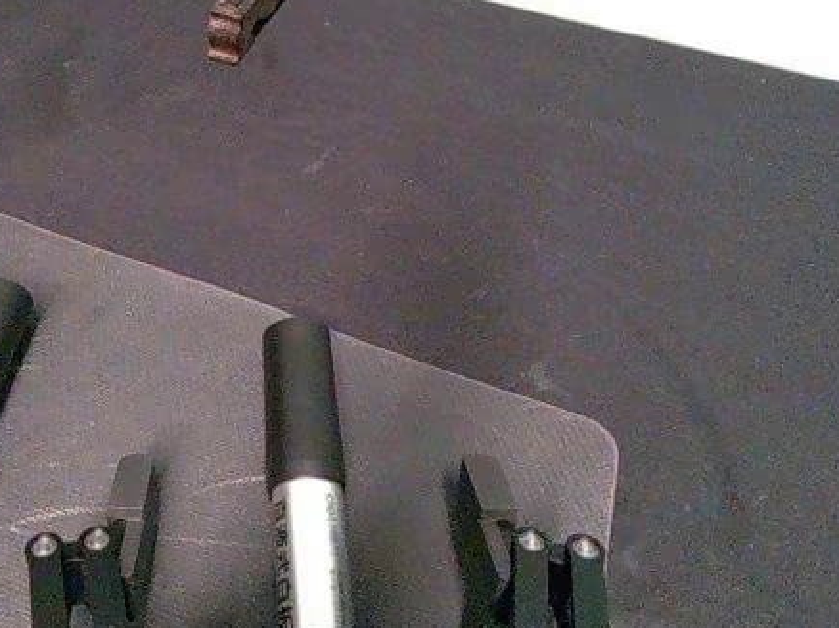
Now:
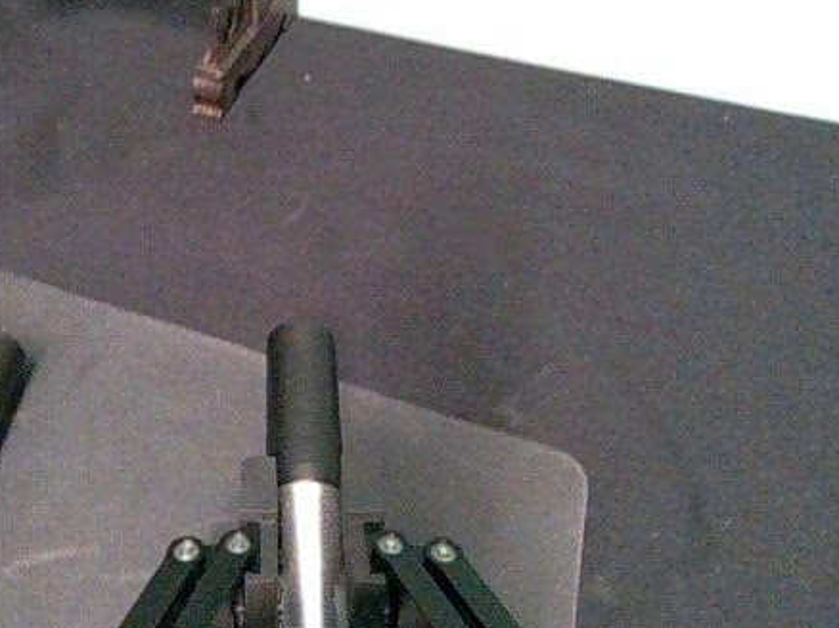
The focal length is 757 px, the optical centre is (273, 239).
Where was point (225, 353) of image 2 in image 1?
[242, 308]
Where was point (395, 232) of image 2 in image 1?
[419, 187]
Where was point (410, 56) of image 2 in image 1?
[435, 5]
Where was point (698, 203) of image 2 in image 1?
[732, 168]
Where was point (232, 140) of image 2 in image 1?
[249, 85]
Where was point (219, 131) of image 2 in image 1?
[235, 75]
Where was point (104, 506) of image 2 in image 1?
[115, 463]
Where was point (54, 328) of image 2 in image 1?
[62, 276]
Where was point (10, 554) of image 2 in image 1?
[16, 510]
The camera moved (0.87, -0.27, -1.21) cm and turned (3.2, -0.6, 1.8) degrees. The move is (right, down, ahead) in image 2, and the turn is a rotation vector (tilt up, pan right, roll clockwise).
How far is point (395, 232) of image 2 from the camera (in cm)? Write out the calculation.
In image 1: (419, 187)
Lens distortion: small
With the camera's turn undone = (419, 187) rotated by (-3.2, 0.6, -1.8) degrees = (426, 225)
Parallax in x = 426 - 395 = 31 px
Pixels from centre = 426 - 273 = 153 px
Depth = (focal length * move right - pixels from centre * move ahead) / parallax = (757 * 0.87 - 153 * (-1.21)) / 31 = (658.59 - (-185.13)) / 31 = 843.72 / 31 = 27.2 cm
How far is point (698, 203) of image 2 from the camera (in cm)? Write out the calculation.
In image 1: (732, 168)
Lens distortion: small
With the camera's turn undone = (732, 168) rotated by (-3.2, 0.6, -1.8) degrees = (739, 196)
Parallax in x = 739 - 698 = 41 px
Pixels from centre = 739 - 273 = 466 px
Depth = (focal length * move right - pixels from centre * move ahead) / parallax = (757 * 0.87 - 466 * (-1.21)) / 41 = (658.59 - (-563.86)) / 41 = 1222.45 / 41 = 29.8 cm
